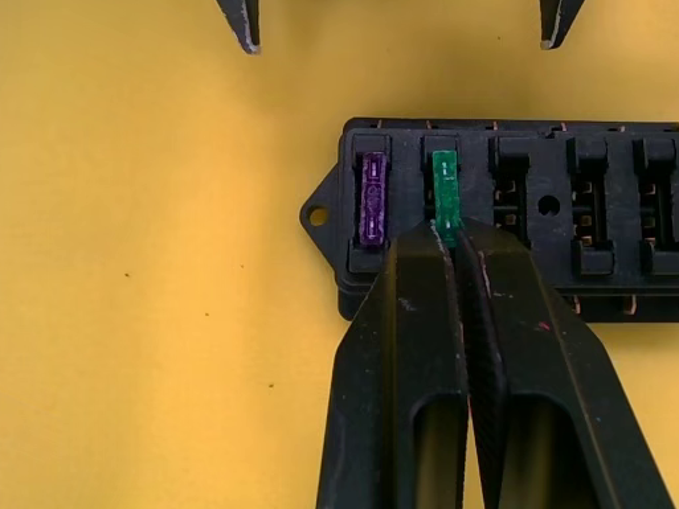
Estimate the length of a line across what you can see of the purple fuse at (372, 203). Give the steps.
Real size ≈ 1.9 cm
Edge pixels: (371, 246), (374, 152)
Apparent size = √((374 − 371)² + (246 − 152)²) = 94 px
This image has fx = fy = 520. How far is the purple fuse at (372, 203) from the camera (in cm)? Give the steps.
Depth = focal length × real size ÷ apparent size = 520 × 1.9 ÷ 94 = 10.5 cm
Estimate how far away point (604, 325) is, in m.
0.133
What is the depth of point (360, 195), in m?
0.112
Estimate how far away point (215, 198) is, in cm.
13.5
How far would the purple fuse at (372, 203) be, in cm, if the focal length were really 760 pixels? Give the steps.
Depth = focal length × real size ÷ apparent size = 760 × 1.9 ÷ 94 = 15.4 cm
